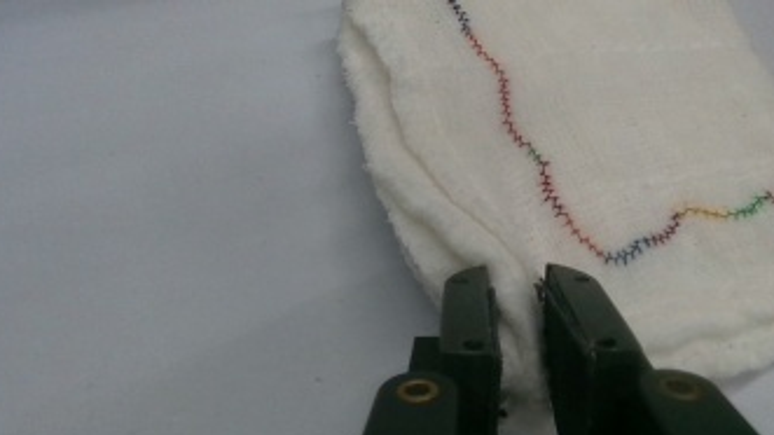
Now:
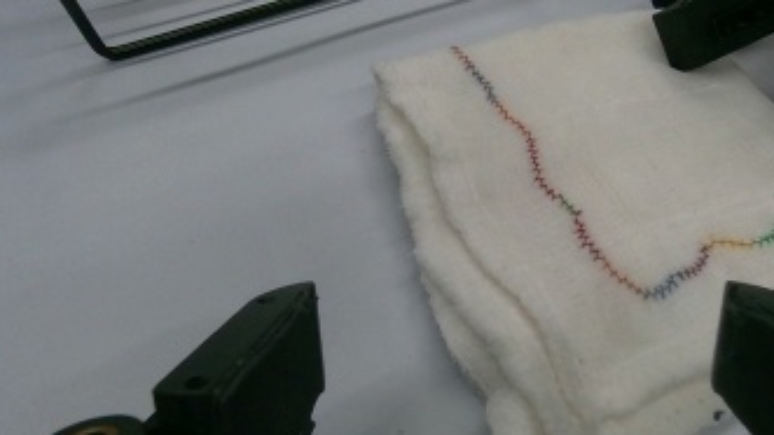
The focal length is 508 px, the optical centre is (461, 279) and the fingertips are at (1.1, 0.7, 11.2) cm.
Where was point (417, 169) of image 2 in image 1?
[375, 95]
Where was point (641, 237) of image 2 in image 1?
[610, 196]
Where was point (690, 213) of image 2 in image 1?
[666, 177]
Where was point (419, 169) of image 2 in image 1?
[377, 95]
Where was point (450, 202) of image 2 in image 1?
[409, 127]
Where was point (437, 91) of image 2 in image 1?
[407, 15]
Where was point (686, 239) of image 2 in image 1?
[658, 204]
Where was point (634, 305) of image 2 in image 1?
[594, 268]
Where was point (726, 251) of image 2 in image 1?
[698, 220]
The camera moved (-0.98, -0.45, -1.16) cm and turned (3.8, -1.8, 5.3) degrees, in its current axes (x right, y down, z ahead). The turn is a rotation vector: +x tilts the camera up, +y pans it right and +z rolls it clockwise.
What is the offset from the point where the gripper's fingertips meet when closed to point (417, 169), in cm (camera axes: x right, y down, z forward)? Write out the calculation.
Match in image 1: (375, 95)
Lens distortion: small
With the camera's turn undone = (375, 95) rotated by (-3.8, 1.8, -5.3) degrees = (378, 141)
Shift in x = 378 - 417 = -39 px
Pixels from centre = 378 - 461 = -83 px
Depth = (focal length * move right - pixels from centre * move ahead) / shift = (508 * (-0.98) - (-83) * (-1.16)) / (-39) = (-497.84 - 96.28) / (-39) = -594.12 / (-39) = 15.2 cm
Right of the camera = (x - centre x) * depth / focal length = (417 - 461) * 15.2 / 508 = -1.3 cm
Down from the camera = (y - centre y) * depth / focal length = (169 - 279) * 15.2 / 508 = -3.3 cm
From the fingertips = (right, down, depth) - fingertips = (-1.3, -3.3, 15.2) - (1.1, 0.7, 11.2) = (-2.4, -4.0, 4.0) cm
Would closing now pinch that exact spot? no
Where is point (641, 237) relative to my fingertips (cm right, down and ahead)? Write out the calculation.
Match in image 1: (610, 196)
Lens distortion: small
With the camera's turn undone = (610, 196) rotated by (-3.8, 1.8, -5.3) degrees = (619, 216)
Shift in x = 619 - 641 = -22 px
Pixels from centre = 619 - 461 = 158 px
Depth = (focal length * move right - pixels from centre * move ahead) / shift = (508 * (-0.98) - 158 * (-1.16)) / (-22) = (-497.84 - (-183.28)) / (-22) = -314.56 / (-22) = 14.3 cm
Right of the camera = (x - centre x) * depth / focal length = (641 - 461) * 14.3 / 508 = 5.1 cm
Down from the camera = (y - centre y) * depth / focal length = (237 - 279) * 14.3 / 508 = -1.2 cm
From the fingertips = (right, down, depth) - fingertips = (5.1, -1.2, 14.3) - (1.1, 0.7, 11.2) = (4.0, -1.9, 3.1) cm
Would closing now pinch that exact spot? no
